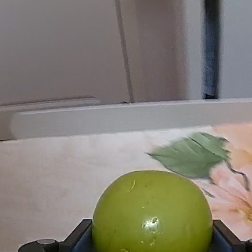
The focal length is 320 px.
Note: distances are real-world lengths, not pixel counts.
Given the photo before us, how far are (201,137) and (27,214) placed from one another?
169 millimetres

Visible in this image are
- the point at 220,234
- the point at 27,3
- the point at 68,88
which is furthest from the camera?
the point at 68,88

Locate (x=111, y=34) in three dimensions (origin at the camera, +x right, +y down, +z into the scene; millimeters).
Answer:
(-56, -340, 1179)

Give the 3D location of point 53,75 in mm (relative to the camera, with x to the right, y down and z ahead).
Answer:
(-298, -209, 1322)

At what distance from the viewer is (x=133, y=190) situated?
0.391ft

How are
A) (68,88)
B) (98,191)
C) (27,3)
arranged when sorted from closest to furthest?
(98,191)
(27,3)
(68,88)

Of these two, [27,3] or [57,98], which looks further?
[57,98]

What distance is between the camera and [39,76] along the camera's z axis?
1.33m

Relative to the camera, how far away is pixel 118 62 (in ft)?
4.12

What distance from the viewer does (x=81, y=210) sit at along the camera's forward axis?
25.8 cm

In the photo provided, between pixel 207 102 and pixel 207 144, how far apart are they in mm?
38

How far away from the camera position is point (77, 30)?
1180 mm

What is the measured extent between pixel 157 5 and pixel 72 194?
3.154 feet

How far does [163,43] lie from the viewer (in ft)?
3.90

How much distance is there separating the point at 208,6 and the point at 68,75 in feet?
3.47

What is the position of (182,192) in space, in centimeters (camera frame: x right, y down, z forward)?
(2.1, 2.4, 11.9)

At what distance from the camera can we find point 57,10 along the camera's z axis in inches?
44.67

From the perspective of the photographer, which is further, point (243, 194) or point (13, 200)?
point (13, 200)

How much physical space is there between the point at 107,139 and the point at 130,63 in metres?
0.98

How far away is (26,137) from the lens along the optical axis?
0.33 m

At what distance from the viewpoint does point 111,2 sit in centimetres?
109.9

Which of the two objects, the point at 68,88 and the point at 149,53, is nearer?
the point at 149,53

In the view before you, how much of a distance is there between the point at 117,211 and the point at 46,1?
3.757 ft
